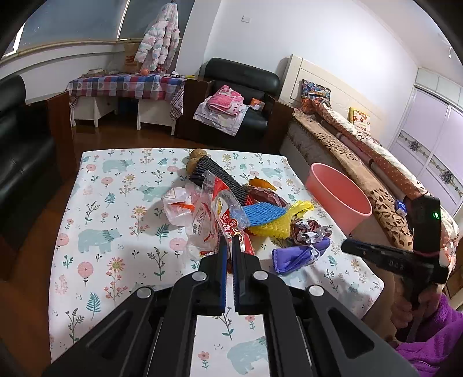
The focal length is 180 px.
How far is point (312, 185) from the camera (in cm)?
40.8
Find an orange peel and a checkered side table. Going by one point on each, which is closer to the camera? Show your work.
Orange peel: at (260, 183), depth ≈ 33.1 cm
Checkered side table: at (127, 84), depth ≈ 109.1 cm
Compare the depths: 33.1 < 109.1
Closer: orange peel
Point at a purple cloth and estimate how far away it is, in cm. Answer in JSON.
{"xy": [298, 255], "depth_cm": 22.4}
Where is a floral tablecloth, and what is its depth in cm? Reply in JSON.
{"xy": [116, 203], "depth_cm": 23.5}
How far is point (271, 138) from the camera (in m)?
1.437
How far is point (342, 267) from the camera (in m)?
0.253
